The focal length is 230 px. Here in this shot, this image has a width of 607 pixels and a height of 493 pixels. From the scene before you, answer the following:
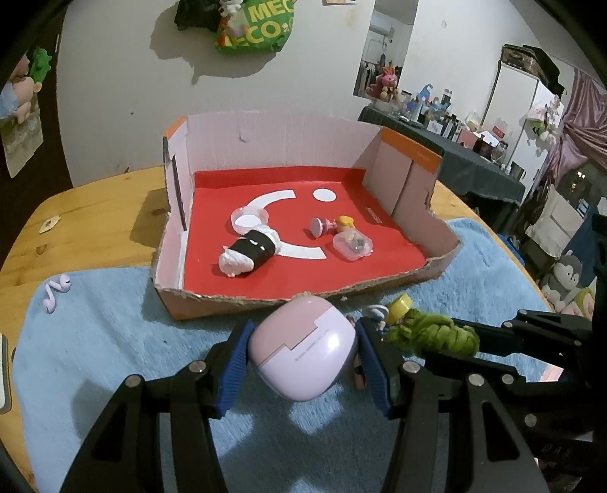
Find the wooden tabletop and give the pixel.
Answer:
[95,212]

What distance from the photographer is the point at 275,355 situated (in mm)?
94

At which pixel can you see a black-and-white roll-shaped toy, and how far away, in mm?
(249,254), 186 mm

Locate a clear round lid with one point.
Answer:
[249, 221]

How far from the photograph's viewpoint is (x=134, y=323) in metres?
0.15

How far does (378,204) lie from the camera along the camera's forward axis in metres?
0.32

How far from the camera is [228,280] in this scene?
190 millimetres

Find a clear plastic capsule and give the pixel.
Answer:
(353,247)

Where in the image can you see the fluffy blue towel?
[95, 341]

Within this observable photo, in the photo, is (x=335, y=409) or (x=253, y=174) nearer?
(x=335, y=409)

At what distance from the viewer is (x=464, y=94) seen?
3.568 ft

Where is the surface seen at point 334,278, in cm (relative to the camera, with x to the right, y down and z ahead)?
(2.8, 1.4, 21.0)

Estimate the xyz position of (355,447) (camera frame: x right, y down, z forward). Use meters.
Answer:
(0.034, 0.124, 0.118)

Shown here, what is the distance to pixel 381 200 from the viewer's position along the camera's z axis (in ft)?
1.07

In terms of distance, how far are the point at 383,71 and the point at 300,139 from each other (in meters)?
1.28

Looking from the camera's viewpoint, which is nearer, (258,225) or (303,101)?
(258,225)

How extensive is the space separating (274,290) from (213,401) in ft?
0.42

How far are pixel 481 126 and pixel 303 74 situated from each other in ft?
4.89

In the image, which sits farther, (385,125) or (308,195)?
(385,125)

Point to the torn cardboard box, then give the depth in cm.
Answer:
(425, 269), 17.0 cm

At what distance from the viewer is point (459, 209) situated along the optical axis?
0.41 m

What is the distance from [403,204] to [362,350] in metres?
0.24

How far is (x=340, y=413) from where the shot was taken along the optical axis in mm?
135
